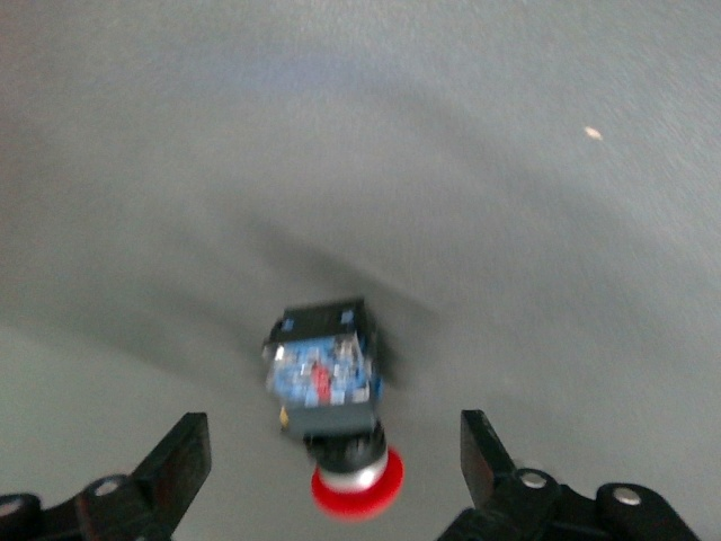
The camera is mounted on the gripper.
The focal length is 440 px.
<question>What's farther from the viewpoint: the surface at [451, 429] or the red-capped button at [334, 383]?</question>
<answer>The surface at [451, 429]</answer>
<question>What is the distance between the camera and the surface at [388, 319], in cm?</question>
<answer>16.6 cm</answer>
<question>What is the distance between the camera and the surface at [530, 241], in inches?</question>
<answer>5.8 in</answer>
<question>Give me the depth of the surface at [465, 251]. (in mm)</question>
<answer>152 mm</answer>
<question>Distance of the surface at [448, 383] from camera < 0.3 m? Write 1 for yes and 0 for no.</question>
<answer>1</answer>
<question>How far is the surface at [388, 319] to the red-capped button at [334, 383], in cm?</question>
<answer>3.2 cm</answer>
